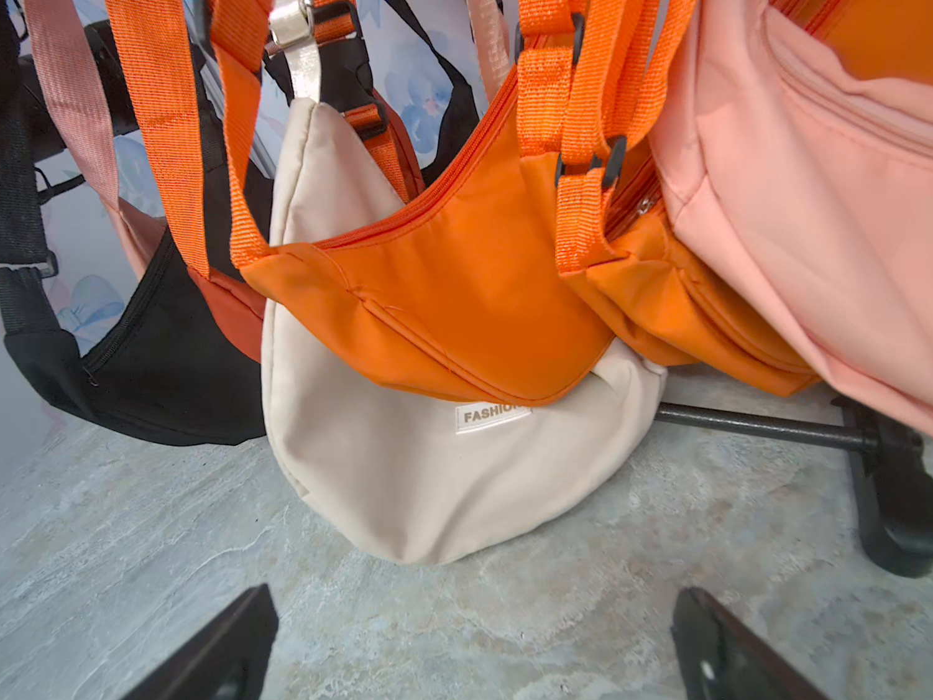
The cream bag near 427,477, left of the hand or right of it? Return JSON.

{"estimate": "left"}

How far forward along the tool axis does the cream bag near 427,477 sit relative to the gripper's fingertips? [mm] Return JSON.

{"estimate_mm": 143}

